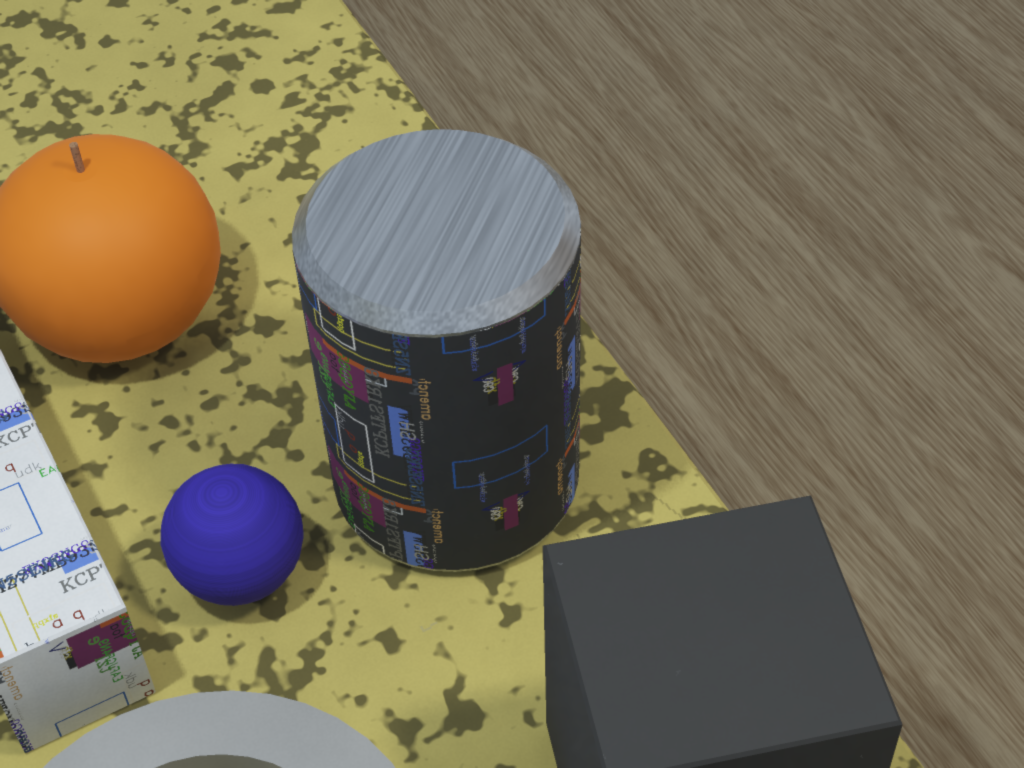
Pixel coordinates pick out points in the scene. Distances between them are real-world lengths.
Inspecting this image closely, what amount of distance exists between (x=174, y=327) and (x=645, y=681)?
0.221m

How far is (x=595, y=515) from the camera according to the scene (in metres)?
0.515

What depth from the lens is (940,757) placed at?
46.34 inches

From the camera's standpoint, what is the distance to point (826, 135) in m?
1.583

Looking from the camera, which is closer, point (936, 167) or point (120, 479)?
point (120, 479)

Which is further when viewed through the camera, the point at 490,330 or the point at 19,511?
the point at 19,511

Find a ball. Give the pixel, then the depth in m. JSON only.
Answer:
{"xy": [231, 534], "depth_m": 0.470}

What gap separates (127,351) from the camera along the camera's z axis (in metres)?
0.533

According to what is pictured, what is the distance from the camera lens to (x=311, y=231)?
1.440 ft

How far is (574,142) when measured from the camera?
5.204 ft

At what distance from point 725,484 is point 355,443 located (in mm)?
890

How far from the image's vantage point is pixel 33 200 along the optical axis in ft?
1.692

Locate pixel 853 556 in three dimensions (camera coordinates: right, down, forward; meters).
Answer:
(0.253, 0.128, 1.285)

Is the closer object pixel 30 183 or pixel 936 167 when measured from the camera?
pixel 30 183

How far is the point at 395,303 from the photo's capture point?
422mm

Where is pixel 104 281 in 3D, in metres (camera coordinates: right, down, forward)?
(-0.120, -0.030, 0.512)

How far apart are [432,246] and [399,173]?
29 millimetres

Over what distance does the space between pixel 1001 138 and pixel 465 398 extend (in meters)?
1.244
